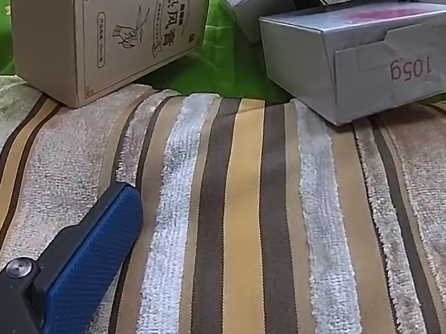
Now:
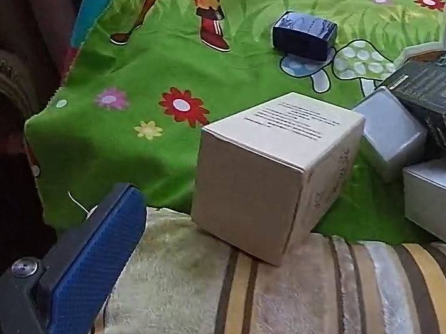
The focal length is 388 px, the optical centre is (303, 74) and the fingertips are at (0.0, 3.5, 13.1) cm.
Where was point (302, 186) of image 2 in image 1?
[74, 2]
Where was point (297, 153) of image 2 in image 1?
out of view
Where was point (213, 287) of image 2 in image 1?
[9, 127]
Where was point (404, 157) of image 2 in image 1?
[259, 4]
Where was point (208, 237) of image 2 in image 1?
[28, 88]
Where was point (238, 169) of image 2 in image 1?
[33, 0]
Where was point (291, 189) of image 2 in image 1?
[68, 8]
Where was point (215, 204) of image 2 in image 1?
[26, 48]
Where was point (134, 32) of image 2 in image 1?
out of view
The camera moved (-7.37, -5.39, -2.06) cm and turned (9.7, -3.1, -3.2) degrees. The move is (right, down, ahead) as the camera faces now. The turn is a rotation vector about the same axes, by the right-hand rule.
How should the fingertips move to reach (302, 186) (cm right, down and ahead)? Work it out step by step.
Same point in image 1: (74, 2)
Lens distortion: too large to triangulate
Estimated depth ≈ 14.8 cm
Right of the camera = (x - centre x) * depth / focal length = (302 - 303) * 14.8 / 388 = 0.0 cm
Down from the camera = (y - centre y) * depth / focal length = (186 - 74) * 14.8 / 388 = 4.3 cm
Offset = (right, down, depth) - fingertips = (0.0, 4.3, 14.8) - (0.0, 3.5, 13.1) = (0.0, 0.8, 1.7) cm
Between the fingers? maybe
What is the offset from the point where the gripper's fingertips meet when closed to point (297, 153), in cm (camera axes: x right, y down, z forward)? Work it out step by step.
Same point in image 1: out of view, so can't triangulate
Estimated depth ≈ 15.8 cm
Right of the camera = (x - centre x) * depth / focal length = (297 - 303) * 15.8 / 388 = -0.2 cm
Down from the camera = (y - centre y) * depth / focal length = (153 - 74) * 15.8 / 388 = 3.2 cm
Offset = (right, down, depth) - fingertips = (-0.2, 3.2, 15.8) - (0.0, 3.5, 13.1) = (-0.2, -0.3, 2.7) cm
Between the fingers? no
